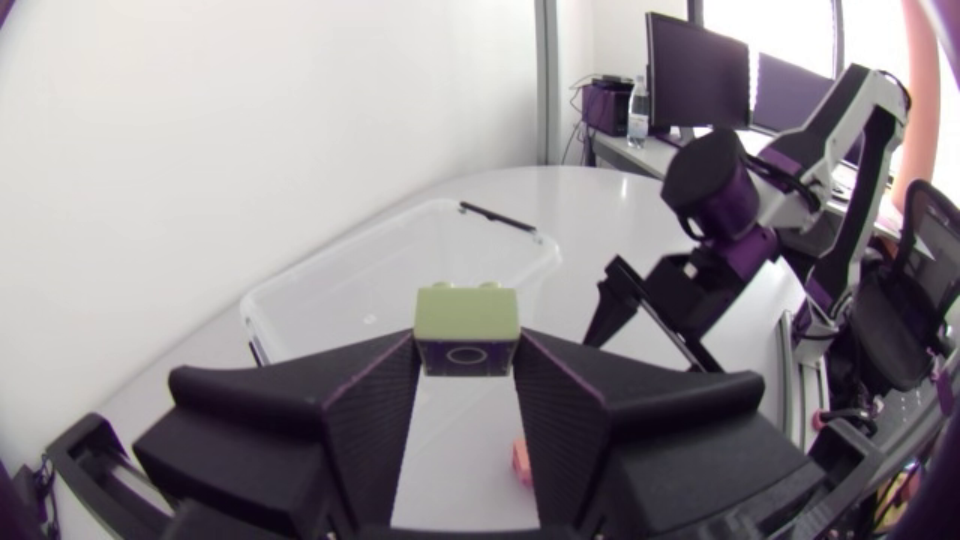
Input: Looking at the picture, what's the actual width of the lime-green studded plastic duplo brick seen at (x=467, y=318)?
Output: About 2.9 cm across.
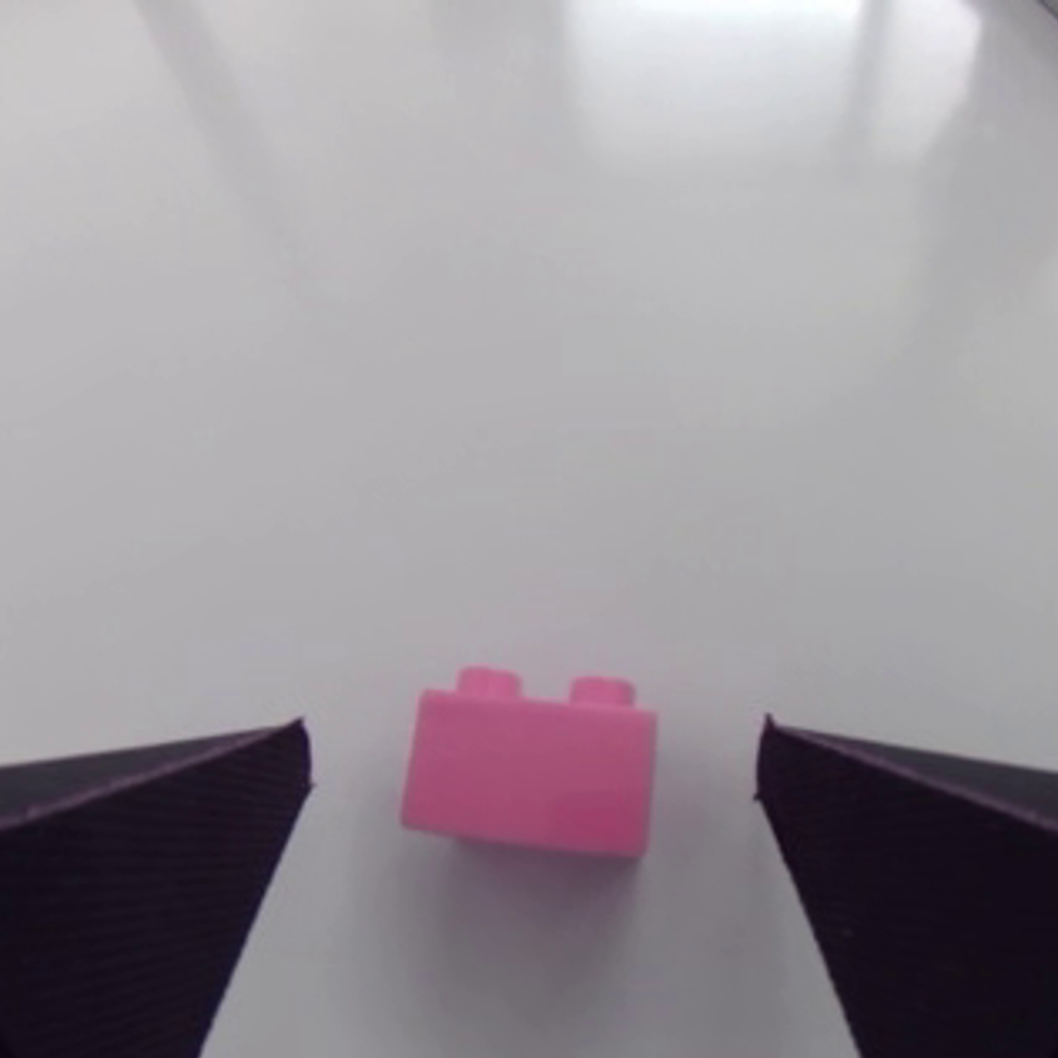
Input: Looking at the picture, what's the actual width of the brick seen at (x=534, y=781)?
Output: About 2.0 cm across.
